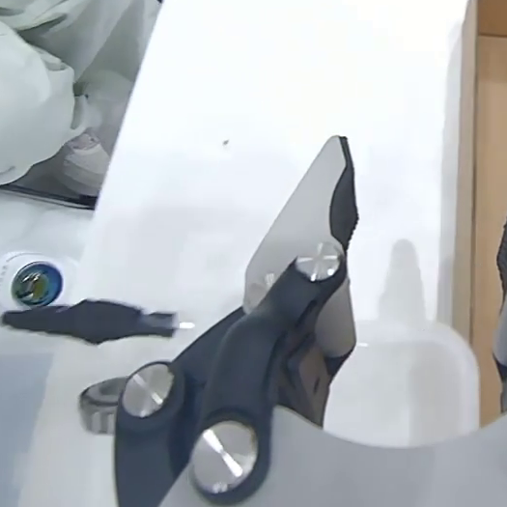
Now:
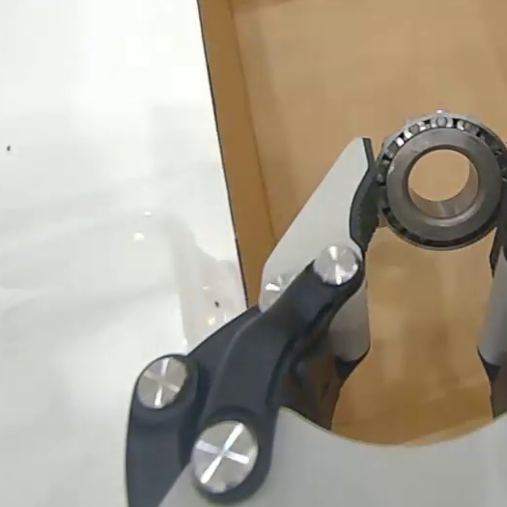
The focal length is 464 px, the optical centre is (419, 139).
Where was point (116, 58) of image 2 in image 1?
[345, 85]
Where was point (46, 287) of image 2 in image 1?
[234, 295]
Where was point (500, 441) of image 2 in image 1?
on the gripper
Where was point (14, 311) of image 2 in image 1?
[198, 308]
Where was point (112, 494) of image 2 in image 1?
out of view
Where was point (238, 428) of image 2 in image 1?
on the gripper
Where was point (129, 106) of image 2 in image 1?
[348, 140]
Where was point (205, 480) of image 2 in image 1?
on the gripper
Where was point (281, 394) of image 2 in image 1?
on the gripper
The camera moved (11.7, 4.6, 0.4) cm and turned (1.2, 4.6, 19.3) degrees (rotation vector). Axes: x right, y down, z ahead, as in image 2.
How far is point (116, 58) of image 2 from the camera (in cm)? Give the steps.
In image 1: (345, 85)
Lens distortion: small
Corrected for the turn = (345, 85) rotated by (-1.2, -4.6, -19.3) degrees = (295, 128)
Shift in x = 295 − 116 = 179 px
Pixels from centre = 295 − 419 = -124 px
Depth = (focal length × move right − pixels from centre × move ahead) / shift = (464 × 11.7 − (-124) × 0.4) / 179 = (5428.8 − (-49.6)) / 179 = 5478.4 / 179 = 30.6 cm
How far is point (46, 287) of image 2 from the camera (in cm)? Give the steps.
In image 1: (234, 295)
Lens distortion: too large to triangulate
Estimated depth ≈ 25.0 cm
